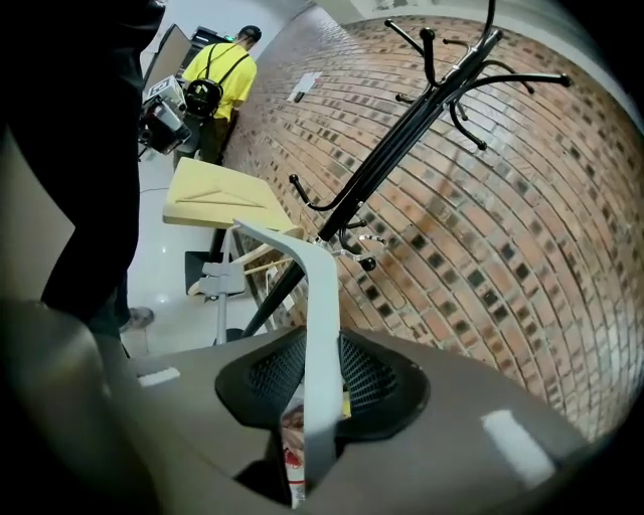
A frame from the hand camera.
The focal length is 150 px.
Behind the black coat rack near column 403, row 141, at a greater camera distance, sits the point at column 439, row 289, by 19.2 centimetres.
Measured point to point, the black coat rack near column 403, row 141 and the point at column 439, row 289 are 42.2 centimetres apart.
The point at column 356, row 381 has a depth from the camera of 8.4 centimetres.
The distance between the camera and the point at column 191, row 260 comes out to 98.4 centimetres.
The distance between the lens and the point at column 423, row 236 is 43.4 centimetres.
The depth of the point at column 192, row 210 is 44.7 centimetres.
